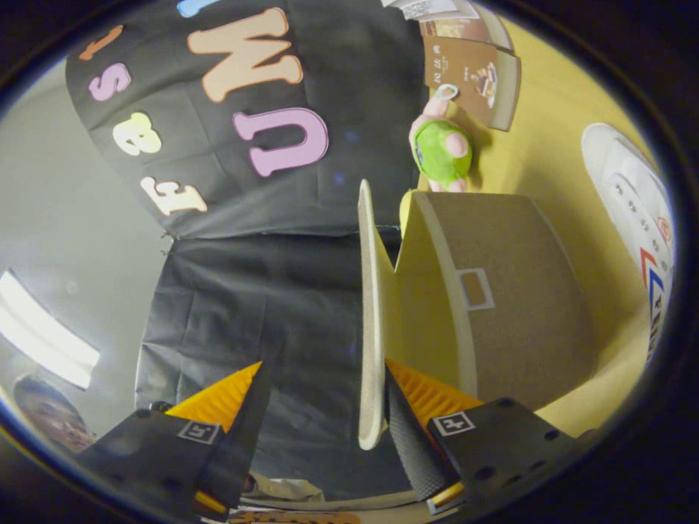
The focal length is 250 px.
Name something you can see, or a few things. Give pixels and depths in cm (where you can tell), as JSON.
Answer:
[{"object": "yellow desk", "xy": [548, 139]}, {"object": "grey fabric storage box", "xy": [512, 303], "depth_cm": 15.5}]

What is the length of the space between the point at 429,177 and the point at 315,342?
759 millimetres

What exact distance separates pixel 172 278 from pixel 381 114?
1.42 m

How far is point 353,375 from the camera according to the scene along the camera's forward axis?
2.603ft

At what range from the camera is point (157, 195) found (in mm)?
1025

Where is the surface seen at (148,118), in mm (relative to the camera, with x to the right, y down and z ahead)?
(-799, -704, 574)

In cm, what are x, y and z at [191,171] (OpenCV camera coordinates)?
(-71.4, -49.4, 89.5)

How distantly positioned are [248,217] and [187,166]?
17.83 inches

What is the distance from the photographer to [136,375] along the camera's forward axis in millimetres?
804

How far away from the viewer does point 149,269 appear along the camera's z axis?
1.24 m

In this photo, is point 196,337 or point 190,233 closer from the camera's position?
point 196,337

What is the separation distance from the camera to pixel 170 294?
1.10m

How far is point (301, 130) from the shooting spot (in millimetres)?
731

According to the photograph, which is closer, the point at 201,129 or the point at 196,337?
the point at 201,129

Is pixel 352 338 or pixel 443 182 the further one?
pixel 352 338

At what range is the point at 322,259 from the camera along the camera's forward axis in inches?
44.24

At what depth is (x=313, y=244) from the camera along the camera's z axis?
3.891ft

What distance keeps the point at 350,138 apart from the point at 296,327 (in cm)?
83.9
